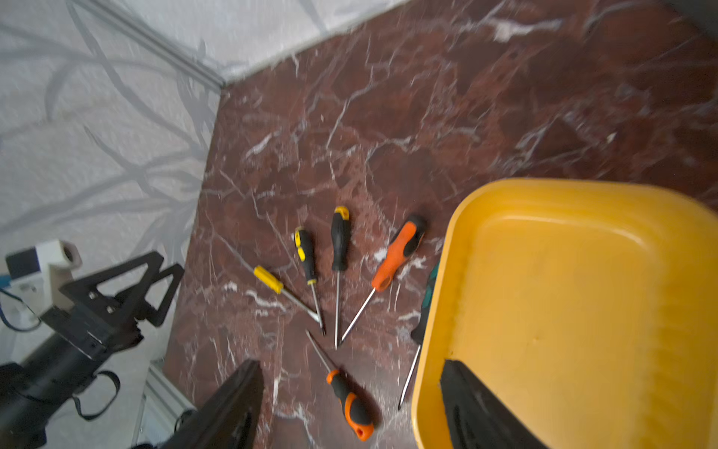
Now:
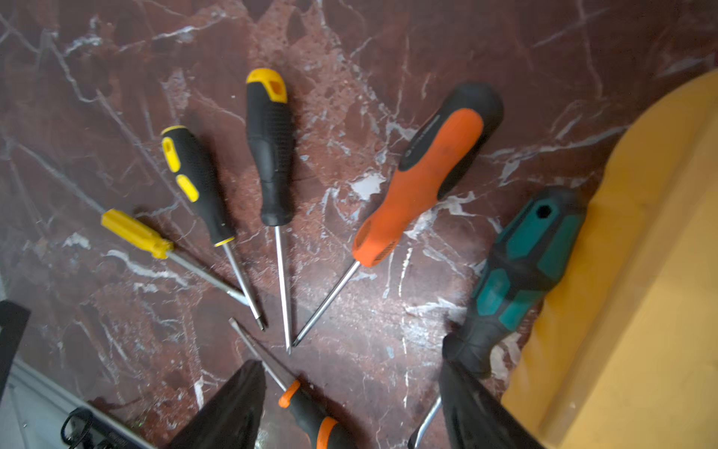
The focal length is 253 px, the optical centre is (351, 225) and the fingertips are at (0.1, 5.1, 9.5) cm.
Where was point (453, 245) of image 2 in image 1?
[418, 282]
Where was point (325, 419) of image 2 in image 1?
[349, 394]
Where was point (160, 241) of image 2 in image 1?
[279, 284]
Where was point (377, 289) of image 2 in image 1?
[384, 307]
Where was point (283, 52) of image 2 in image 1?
[349, 200]
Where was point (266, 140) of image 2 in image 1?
[339, 234]
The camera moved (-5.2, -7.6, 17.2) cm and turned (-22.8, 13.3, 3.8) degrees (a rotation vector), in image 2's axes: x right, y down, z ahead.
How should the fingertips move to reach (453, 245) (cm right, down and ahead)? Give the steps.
Match in image 1: (418, 282)
Lens distortion: small
With the camera's turn undone = (418, 282) rotated by (22.8, -13.3, -3.8) degrees = (357, 177)
Shift in x = 357 - 453 = -96 px
Pixels from centre = 357 - 351 = 6 px
Depth = (focal length * move right - pixels from centre * move ahead) / shift = (253 * (-5.2) - 6 * 17.2) / (-96) = (-1315.6 - 103.2) / (-96) = -1418.8 / (-96) = 14.8 cm
Right of the camera = (x - centre x) * depth / focal length = (453 - 351) * 14.8 / 253 = 6.0 cm
Down from the camera = (y - centre y) * depth / focal length = (245 - 225) * 14.8 / 253 = 1.2 cm
Offset = (right, down, depth) - fingertips = (6.0, 1.2, 14.8) - (0.1, 5.1, 9.5) = (5.9, -3.9, 5.3) cm
Would the fingertips close on that exact spot? no
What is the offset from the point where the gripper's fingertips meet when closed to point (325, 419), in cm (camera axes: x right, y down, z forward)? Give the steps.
Match in image 1: (349, 394)
Lens distortion: small
With the camera's turn undone = (349, 394) rotated by (22.8, -13.3, -3.8) degrees = (300, 277)
Shift in y = 277 - 419 = -142 px
Pixels from centre = 277 - 225 = 52 px
Depth = (focal length * move down - pixels from centre * move ahead) / shift = (253 * (-7.6) - 52 * 17.2) / (-142) = (-1922.8 - 894.4) / (-142) = -2817.2 / (-142) = 19.8 cm
Right of the camera ~ -2.0 cm
Down from the camera ~ 14.2 cm
Offset = (right, down, depth) - fingertips = (-2.0, 14.2, 19.8) - (0.1, 5.1, 9.5) = (-2.1, 9.1, 10.3) cm
Would the fingertips close on that exact spot? no
